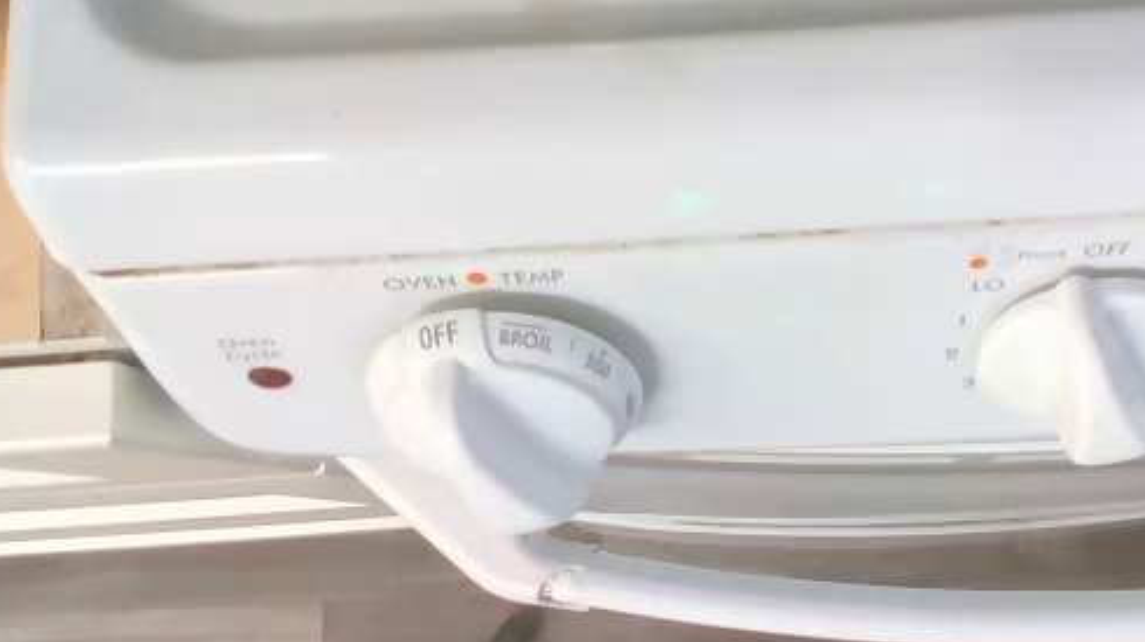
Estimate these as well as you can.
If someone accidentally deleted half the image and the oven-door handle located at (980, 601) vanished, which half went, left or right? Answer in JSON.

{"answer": "right"}

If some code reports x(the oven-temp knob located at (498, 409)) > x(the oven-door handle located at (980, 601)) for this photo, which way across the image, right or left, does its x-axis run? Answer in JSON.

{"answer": "left"}

